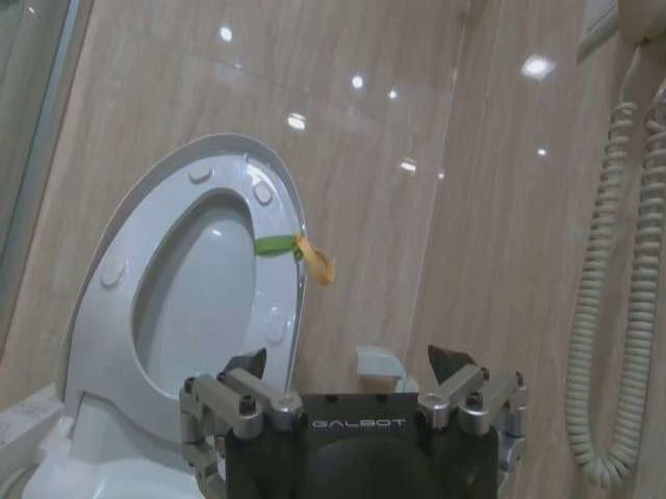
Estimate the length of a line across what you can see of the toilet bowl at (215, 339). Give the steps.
Physical span ~ 37.2 cm
Opposite edges: (78, 301), (291, 361)
Span in the image = sqrt((291 - 78)**2 + (361 - 301)**2) = 221 px
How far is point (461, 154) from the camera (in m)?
0.845
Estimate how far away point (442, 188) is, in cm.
94.0
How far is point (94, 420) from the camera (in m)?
0.587
